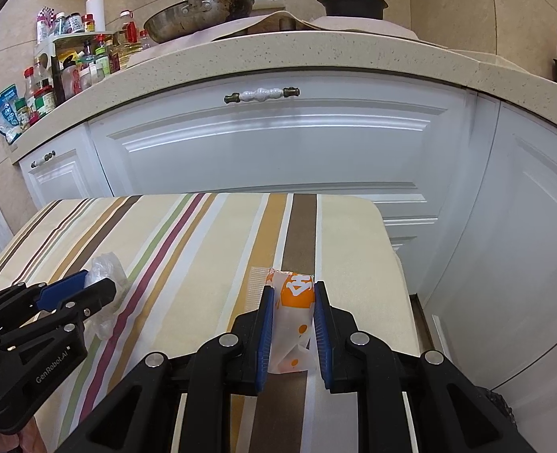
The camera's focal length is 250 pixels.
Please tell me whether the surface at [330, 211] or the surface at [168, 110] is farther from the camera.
the surface at [168, 110]
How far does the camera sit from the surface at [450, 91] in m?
0.32 m
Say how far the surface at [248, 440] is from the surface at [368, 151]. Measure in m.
0.45 m
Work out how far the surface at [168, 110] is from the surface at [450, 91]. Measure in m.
0.52 m
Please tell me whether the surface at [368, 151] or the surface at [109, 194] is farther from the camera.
the surface at [109, 194]
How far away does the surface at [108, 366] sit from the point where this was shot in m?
0.14 m
